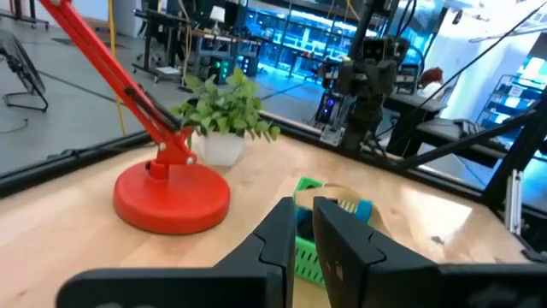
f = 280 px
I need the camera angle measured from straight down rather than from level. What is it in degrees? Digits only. 67
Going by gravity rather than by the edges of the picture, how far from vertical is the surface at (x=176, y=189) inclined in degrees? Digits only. 90
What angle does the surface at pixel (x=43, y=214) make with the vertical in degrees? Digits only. 90
